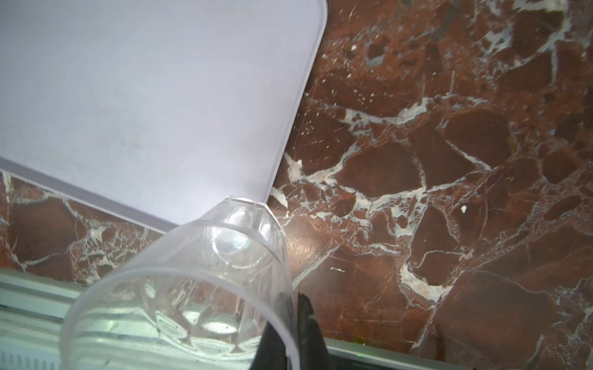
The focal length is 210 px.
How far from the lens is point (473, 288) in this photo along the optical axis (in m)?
0.242

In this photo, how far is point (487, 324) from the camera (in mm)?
248

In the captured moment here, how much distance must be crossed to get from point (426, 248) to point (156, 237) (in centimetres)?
31.1

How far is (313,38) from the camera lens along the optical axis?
204 millimetres

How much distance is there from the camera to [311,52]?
203mm

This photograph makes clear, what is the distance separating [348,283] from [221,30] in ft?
0.951

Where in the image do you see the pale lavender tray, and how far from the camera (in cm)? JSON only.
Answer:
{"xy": [144, 96], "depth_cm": 21.9}

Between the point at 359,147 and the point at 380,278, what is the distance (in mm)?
145

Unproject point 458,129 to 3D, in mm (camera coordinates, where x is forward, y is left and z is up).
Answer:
(217, -177, 55)

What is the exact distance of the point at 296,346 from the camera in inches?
2.83

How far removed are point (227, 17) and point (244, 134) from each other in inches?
4.17

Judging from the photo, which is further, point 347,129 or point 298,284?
point 298,284

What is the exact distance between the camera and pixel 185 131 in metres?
0.223

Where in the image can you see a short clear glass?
[192,288]

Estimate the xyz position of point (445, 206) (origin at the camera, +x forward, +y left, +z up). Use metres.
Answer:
(0.229, -0.172, -0.021)

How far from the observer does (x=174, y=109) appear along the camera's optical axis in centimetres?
22.0

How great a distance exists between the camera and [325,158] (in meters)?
0.226

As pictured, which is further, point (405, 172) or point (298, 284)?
point (298, 284)

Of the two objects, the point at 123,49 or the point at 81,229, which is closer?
the point at 123,49
